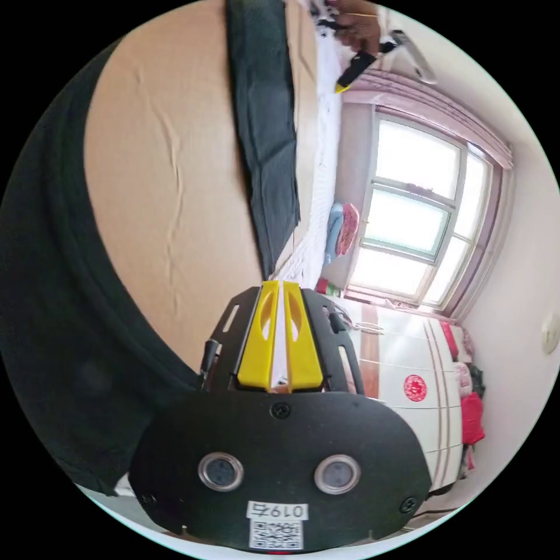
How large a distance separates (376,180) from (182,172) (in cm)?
260.1

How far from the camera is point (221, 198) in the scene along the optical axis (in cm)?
20.8

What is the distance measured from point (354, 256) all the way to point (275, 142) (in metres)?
2.429

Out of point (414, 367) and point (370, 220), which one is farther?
point (370, 220)

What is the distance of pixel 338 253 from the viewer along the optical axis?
189.7 cm

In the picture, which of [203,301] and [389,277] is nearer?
[203,301]

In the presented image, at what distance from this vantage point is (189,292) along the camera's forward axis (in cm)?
19.4

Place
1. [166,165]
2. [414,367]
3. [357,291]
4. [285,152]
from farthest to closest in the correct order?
[357,291] → [414,367] → [285,152] → [166,165]

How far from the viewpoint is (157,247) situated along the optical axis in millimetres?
138

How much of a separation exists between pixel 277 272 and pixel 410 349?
7.247 feet

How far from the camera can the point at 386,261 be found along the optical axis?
242.2 cm

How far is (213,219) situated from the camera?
0.674 ft

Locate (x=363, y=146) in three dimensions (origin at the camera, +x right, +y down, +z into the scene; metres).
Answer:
(1.011, -1.695, 1.455)

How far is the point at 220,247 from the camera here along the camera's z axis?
23.5cm

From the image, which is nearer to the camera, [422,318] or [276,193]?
[276,193]

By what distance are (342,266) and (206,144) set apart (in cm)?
259.8

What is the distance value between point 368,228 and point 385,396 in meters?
2.298

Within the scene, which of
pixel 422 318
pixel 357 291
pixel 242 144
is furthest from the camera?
pixel 357 291

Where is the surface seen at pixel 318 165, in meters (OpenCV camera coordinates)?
(0.222, -0.710, 0.834)

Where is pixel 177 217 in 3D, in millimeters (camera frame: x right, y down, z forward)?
(-116, -72, 151)

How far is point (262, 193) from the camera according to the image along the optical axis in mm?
302

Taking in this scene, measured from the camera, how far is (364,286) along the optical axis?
2.875 m

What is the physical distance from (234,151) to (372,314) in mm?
2557
